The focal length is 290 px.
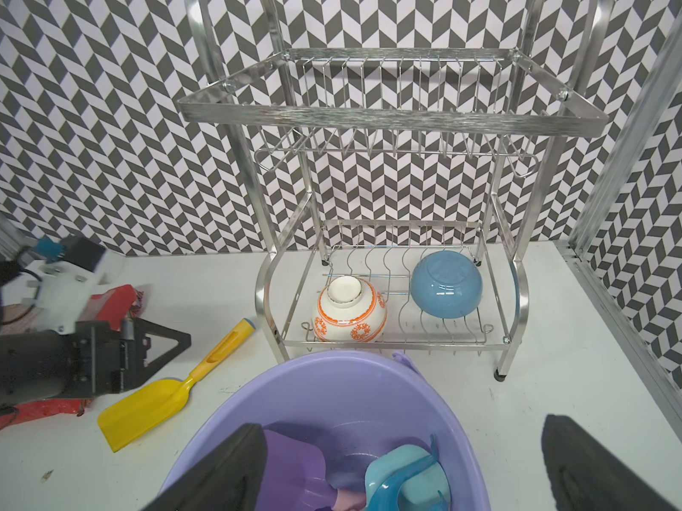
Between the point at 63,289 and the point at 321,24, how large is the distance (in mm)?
415

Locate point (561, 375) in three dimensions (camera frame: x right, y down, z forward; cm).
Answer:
(32.2, 16.4, 36.4)

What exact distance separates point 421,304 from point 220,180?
16.76 inches

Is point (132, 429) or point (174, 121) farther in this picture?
point (174, 121)

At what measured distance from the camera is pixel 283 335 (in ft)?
1.300

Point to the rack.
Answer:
(398, 110)

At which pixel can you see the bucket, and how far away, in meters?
(336, 363), 0.251 meters

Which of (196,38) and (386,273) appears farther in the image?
(386,273)

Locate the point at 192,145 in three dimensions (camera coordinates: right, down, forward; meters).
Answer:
(-0.245, -0.173, 0.543)

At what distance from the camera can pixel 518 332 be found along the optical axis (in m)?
0.310

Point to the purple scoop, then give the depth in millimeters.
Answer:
(291, 461), 257 millimeters

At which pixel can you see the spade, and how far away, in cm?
[148,412], 41.8 cm

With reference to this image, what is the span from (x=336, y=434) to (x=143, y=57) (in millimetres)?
543

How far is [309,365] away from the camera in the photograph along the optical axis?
25.2 cm

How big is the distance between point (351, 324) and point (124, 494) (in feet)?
1.036

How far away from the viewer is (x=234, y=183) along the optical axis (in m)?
0.579

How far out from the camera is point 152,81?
1.600 ft

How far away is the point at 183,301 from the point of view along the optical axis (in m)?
0.587

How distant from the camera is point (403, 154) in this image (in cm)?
51.6

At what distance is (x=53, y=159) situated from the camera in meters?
0.583

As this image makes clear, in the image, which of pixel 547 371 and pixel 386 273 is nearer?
pixel 547 371
